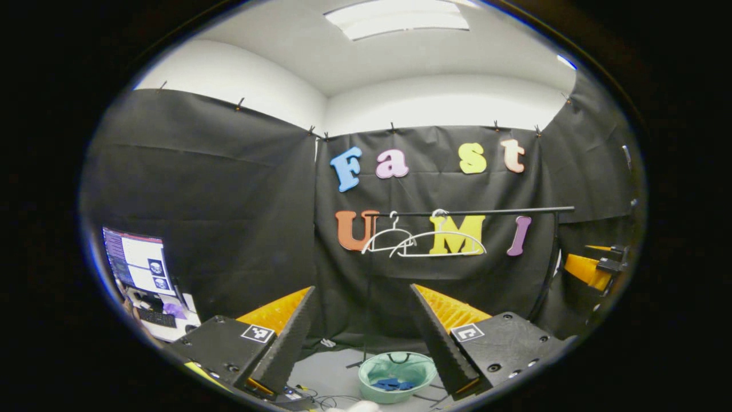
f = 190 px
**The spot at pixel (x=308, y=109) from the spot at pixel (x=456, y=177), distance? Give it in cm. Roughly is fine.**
Around 187 cm

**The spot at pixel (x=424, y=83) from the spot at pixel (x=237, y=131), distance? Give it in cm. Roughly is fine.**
Around 183 cm

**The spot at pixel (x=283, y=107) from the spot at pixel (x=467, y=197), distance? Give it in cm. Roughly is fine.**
Around 195 cm

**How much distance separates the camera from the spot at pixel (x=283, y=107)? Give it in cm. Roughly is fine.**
Around 152 cm

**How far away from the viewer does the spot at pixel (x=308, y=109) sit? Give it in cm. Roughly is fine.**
Around 181 cm

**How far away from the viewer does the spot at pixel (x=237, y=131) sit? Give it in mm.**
Around 782 mm

